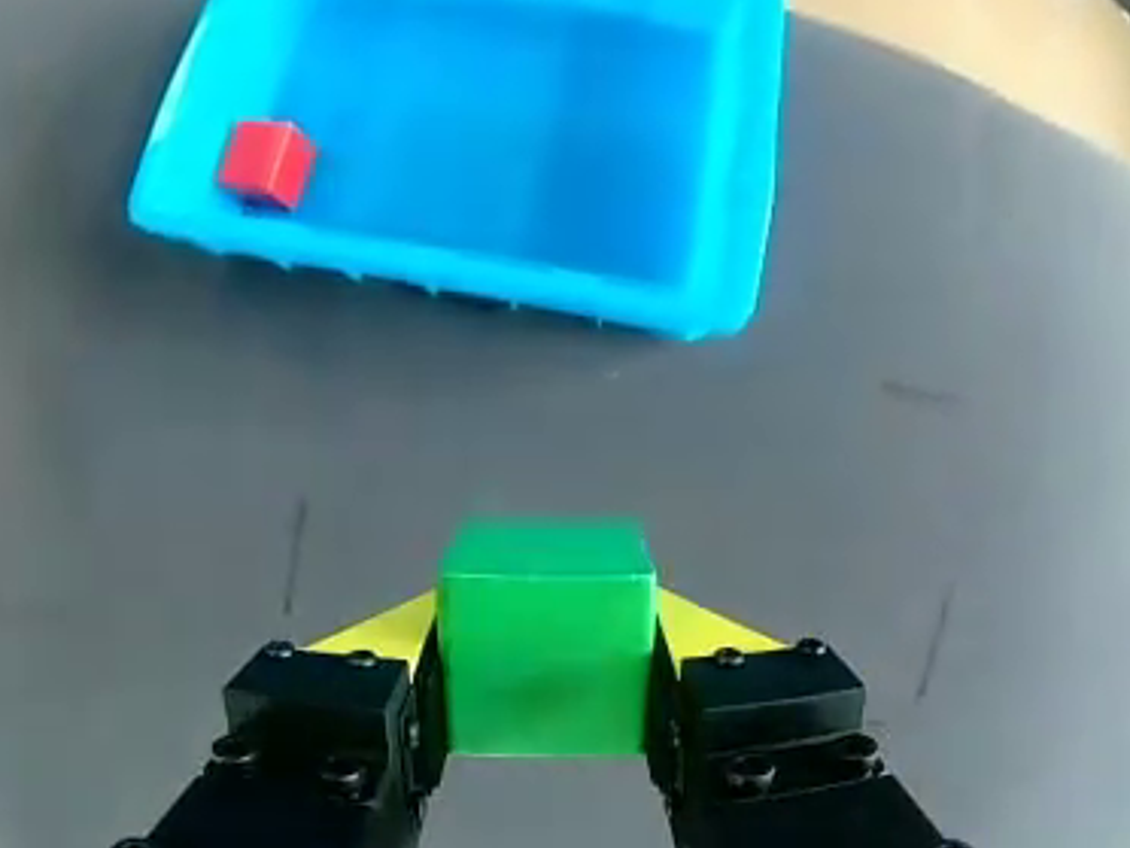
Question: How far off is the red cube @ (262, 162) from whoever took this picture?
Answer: 23.5 cm

